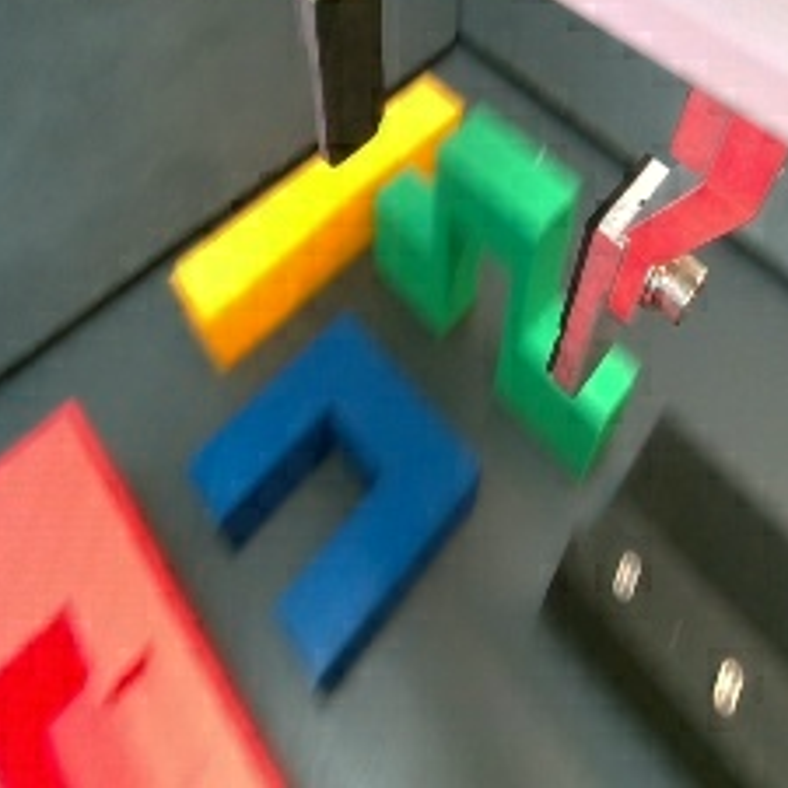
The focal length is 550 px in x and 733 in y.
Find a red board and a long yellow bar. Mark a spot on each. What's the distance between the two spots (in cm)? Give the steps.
Red board: pixel (75, 646), depth ≈ 21.6 cm
Long yellow bar: pixel (239, 285), depth ≈ 29.7 cm
Difference in the image plane ≈ 12.1 cm
Depth difference = 29.7 − 21.6 = 8.1 cm
Distance = √(difference in the image plane² + depth difference²) = √(12.1² + 8.1²) = 14.6 cm
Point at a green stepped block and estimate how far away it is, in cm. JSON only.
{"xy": [499, 194], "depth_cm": 23.9}
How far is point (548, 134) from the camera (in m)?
0.415
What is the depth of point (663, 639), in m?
0.243
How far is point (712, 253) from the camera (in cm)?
35.9
